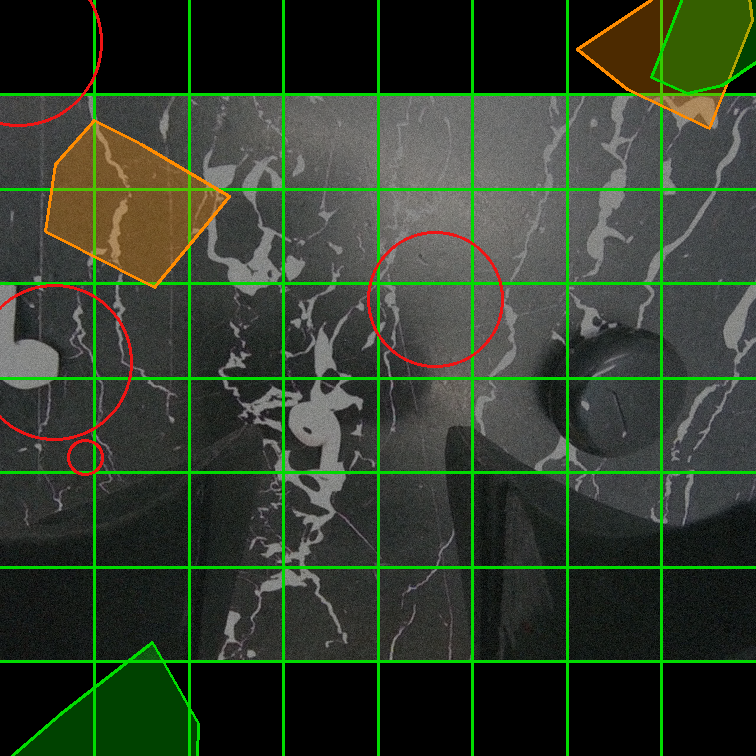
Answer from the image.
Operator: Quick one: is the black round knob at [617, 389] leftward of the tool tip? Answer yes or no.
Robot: No
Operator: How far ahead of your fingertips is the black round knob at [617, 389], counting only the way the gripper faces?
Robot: 16 mm
